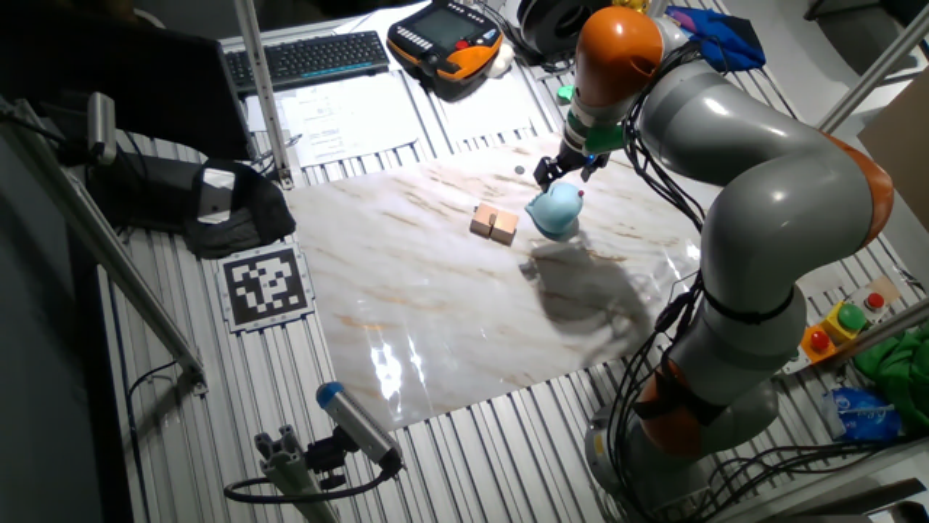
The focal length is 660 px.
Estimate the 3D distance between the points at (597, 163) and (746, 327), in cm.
57.3
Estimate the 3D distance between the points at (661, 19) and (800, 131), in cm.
33.1
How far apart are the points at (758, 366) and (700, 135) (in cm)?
30.8
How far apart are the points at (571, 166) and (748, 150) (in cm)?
46.3
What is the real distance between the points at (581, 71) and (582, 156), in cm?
19.9
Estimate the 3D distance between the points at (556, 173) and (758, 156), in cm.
49.6
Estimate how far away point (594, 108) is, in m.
1.065
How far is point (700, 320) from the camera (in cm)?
89.3
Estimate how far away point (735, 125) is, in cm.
81.2
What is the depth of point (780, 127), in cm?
79.9
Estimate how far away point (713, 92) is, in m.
0.833
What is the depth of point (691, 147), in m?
0.836
